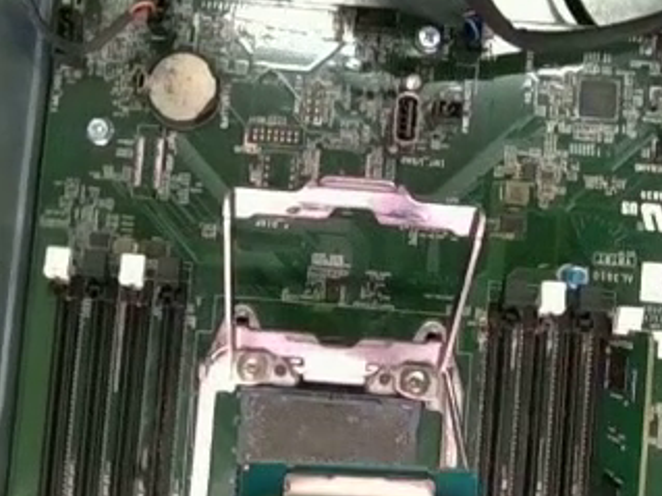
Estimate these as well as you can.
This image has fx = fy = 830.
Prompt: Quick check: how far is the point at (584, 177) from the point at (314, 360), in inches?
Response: 3.8in

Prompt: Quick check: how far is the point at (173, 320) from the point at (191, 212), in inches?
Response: 1.3in

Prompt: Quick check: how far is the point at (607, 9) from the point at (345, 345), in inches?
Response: 5.3in

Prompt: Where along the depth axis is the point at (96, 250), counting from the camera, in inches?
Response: 8.7in

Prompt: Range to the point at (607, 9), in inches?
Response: 10.3in

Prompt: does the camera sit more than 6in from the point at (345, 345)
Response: yes

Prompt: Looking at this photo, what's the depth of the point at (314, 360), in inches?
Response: 9.2in

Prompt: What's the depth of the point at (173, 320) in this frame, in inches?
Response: 9.3in

